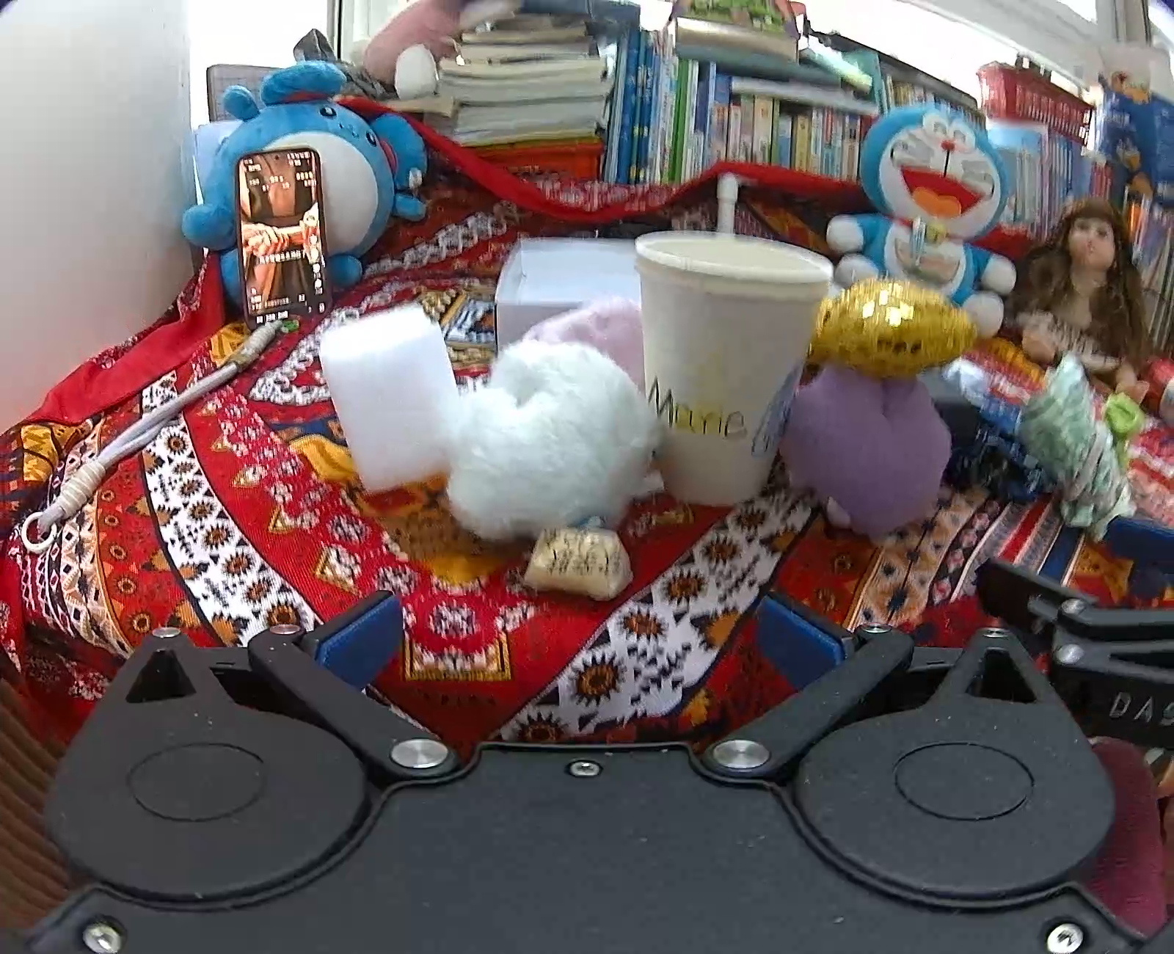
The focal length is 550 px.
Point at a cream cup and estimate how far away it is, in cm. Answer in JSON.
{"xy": [723, 368], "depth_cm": 18.1}
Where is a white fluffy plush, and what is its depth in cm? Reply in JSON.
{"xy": [547, 437], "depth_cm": 18.3}
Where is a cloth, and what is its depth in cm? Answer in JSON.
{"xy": [646, 646], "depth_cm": 15.5}
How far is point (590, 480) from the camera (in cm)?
18.1
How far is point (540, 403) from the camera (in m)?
0.19
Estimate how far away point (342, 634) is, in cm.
9.8
